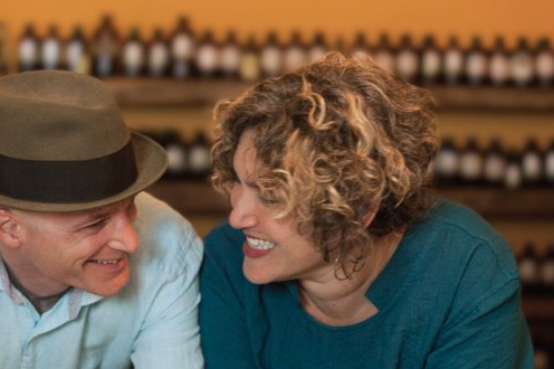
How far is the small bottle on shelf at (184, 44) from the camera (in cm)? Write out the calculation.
Edge pixels: (182, 17), (182, 78)
Physical size ≈ 22.2 cm
Size in the image = 78 - 17 = 61 px
Focal length ≈ 1170 px
Distance = focal length * physical size / size in the image = 1170 * 22.2 / 61 = 425.8 cm
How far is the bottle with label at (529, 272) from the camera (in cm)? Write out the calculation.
Edge pixels: (525, 245), (534, 292)
Physical size ≈ 17.6 cm
Size in the image = sqrt((534 - 525)^2 + (292 - 245)^2) = 48 px
Distance = focal length * physical size / size in the image = 1170 * 17.6 / 48 = 429.0 cm
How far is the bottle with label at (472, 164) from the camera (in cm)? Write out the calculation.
Edge pixels: (472, 140), (470, 182)
Physical size ≈ 15.6 cm
Size in the image = sqrt((472 - 470)^2 + (182 - 140)^2) = 42 px
Distance = focal length * physical size / size in the image = 1170 * 15.6 / 42 = 434.6 cm
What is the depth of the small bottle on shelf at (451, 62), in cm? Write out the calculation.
Edge pixels: (453, 36), (453, 83)
Physical size ≈ 17.2 cm
Size in the image = 83 - 36 = 47 px
Distance = focal length * physical size / size in the image = 1170 * 17.2 / 47 = 428.2 cm
